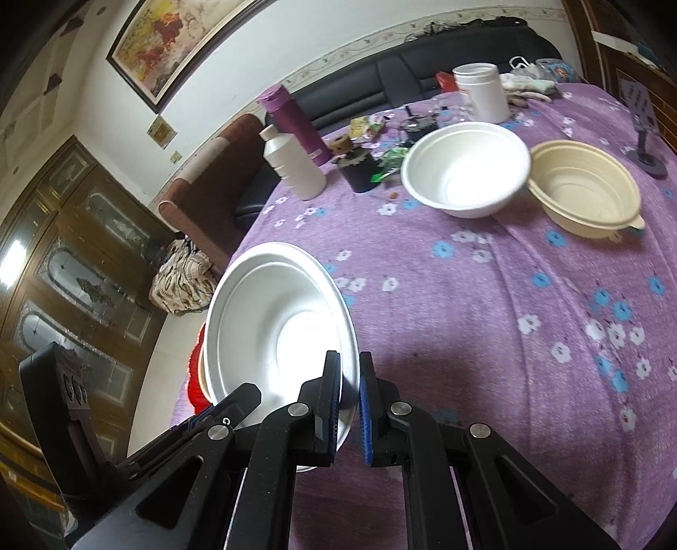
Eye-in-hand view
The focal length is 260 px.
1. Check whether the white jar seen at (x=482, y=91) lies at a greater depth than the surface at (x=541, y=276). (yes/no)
Yes
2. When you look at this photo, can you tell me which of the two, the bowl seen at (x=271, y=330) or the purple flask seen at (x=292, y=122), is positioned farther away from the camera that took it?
The purple flask
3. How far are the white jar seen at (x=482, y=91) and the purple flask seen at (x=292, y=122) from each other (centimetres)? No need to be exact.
38 centimetres
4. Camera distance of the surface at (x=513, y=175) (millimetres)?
220 millimetres
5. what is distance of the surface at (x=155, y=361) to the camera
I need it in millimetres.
2208 millimetres
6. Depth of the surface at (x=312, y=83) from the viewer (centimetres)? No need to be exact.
124 centimetres
